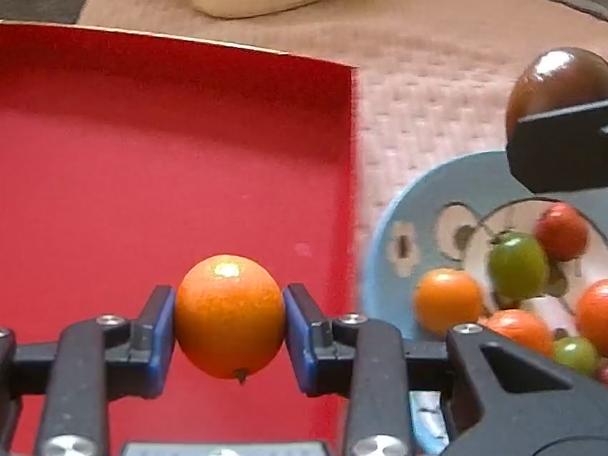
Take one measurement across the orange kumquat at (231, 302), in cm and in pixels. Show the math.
Real span ≈ 3.4 cm
Edge pixels: (224, 379), (236, 255)
Span in pixels = sqrt((236 - 224)^2 + (379 - 255)^2) = 125 px
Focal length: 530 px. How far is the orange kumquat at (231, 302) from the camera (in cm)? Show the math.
Distance from the camera = focal length * real span / span in pixels = 530 * 3.4 / 125 = 14.4 cm
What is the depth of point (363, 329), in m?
0.106
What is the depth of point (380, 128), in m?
0.316
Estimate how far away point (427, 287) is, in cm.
21.5
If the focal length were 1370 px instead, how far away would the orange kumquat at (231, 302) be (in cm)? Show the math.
Distance from the camera = focal length * real span / span in pixels = 1370 * 3.4 / 125 = 37.3 cm
